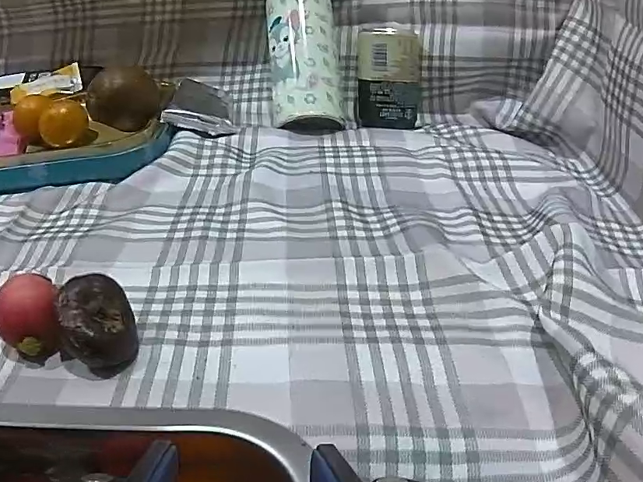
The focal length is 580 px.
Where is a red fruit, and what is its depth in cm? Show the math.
Location: (22, 310)
Edge pixels: (22, 274), (27, 356)
Size in the image = √((27 − 22)² + (356 − 274)²) = 82 px
True size ≈ 3.9 cm
Distance from the camera = focal length × true size ÷ size in the image = 580 × 3.9 ÷ 82 = 27.6 cm
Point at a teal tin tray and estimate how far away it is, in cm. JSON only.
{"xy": [113, 159], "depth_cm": 41.4}
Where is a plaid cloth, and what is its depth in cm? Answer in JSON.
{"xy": [588, 289], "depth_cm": 25.1}
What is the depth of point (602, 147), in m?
0.400
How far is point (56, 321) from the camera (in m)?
0.254
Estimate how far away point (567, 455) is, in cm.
19.9
